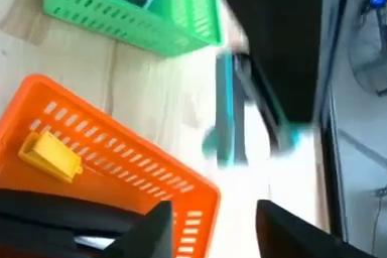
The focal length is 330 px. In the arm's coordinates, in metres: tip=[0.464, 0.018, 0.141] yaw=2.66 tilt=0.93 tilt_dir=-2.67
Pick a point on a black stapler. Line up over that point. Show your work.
Black stapler: at (42, 230)
Going straight down, the gripper lands at: (87, 246)
Gap right in the picture ≈ -0.027 m
Gap up in the picture ≈ 0.006 m
Picture right, in the arm's axes = (cos(yaw), sin(yaw)) = (cos(2.66), sin(2.66)) = (-0.886, 0.463)
Picture up, in the arm's axes = (-sin(yaw), cos(yaw)) = (-0.463, -0.886)
Move = gap right * picture right + gap up * picture up = -0.027 * (-0.886, 0.463) + 0.006 * (-0.463, -0.886) = (0.021, -0.018) m
Target = tip + move = (0.464, 0.018) + (0.021, -0.018) = (0.485, 0.000) m
Length of the move = sqrt(0.021^2 + (-0.018)^2) = 0.028 m
Already lined up (within 0.02 m)? 0.028 >= 0.02, so no
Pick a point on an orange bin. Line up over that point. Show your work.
Orange bin: at (173, 186)
Going straight down, the gripper lands at: (87, 246)
Gap right in the picture ≈ 0.063 m
Gap up in the picture ≈ 0.049 m
Picture right, in the arm's axes = (cos(yaw), sin(yaw)) = (cos(2.66), sin(2.66)) = (-0.886, 0.463)
Picture up, in the arm's axes = (-sin(yaw), cos(yaw)) = (-0.463, -0.886)
Move = gap right * picture right + gap up * picture up = 0.063 * (-0.886, 0.463) + 0.049 * (-0.463, -0.886) = (-0.079, -0.014) m
Target = tip + move = (0.464, 0.018) + (-0.079, -0.014) = (0.385, 0.004) m
Length of the move = sqrt((-0.079)^2 + (-0.014)^2) = 0.080 m
Already lined up (within 0.02 m)? 0.080 >= 0.02, so no
